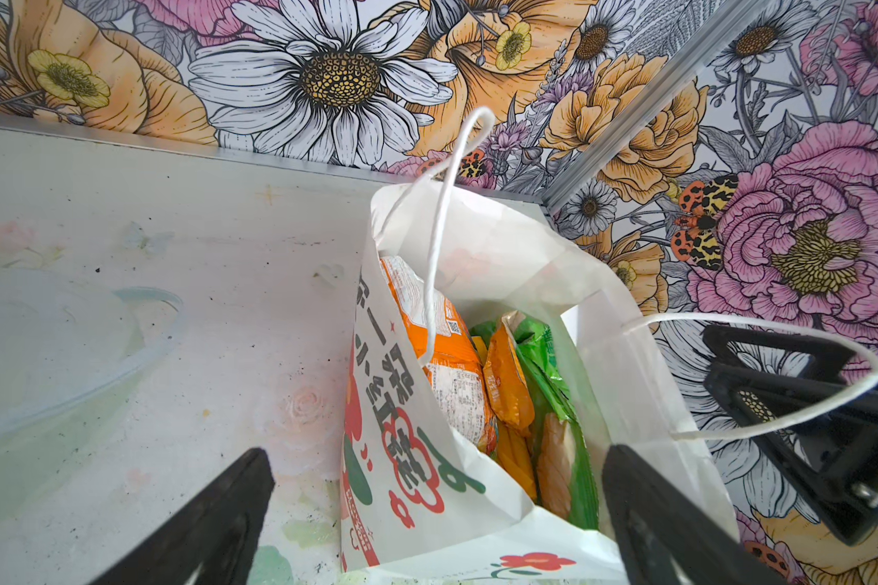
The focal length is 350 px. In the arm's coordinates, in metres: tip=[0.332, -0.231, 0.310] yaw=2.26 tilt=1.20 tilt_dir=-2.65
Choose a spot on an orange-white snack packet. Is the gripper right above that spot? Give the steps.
Orange-white snack packet: at (454, 371)
Going straight down, the gripper lands at: (274, 545)
Gap right in the picture ≈ 0.070 m
Gap up in the picture ≈ 0.085 m
Picture right, in the arm's axes = (cos(yaw), sin(yaw)) = (cos(2.26), sin(2.26)) = (-0.636, 0.772)
Picture up, in the arm's axes = (-sin(yaw), cos(yaw)) = (-0.772, -0.636)
Move = gap right * picture right + gap up * picture up = 0.070 * (-0.636, 0.772) + 0.085 * (-0.772, -0.636) = (-0.110, 0.000) m
Target = tip + move = (0.332, -0.231) + (-0.110, 0.000) = (0.222, -0.231) m
Length of the move = sqrt((-0.110)^2 + 0.000^2) = 0.110 m
Lined up (within 0.02 m)? 0.110 >= 0.02, so no
